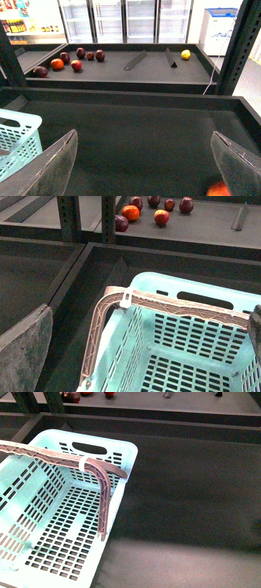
What about the handle @ column 176, row 305, within 30 cm of the jaw tips? True or false?
Answer:
true
